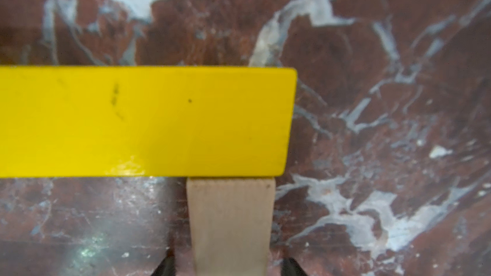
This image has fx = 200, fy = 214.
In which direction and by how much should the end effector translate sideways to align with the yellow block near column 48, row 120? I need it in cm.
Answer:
Something like 4.9cm left.
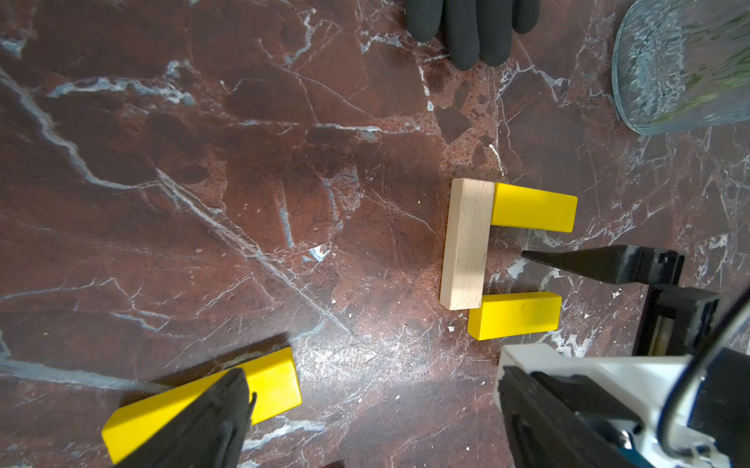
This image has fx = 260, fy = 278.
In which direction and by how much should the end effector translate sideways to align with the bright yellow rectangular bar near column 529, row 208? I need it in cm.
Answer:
Something like 12.3cm right.
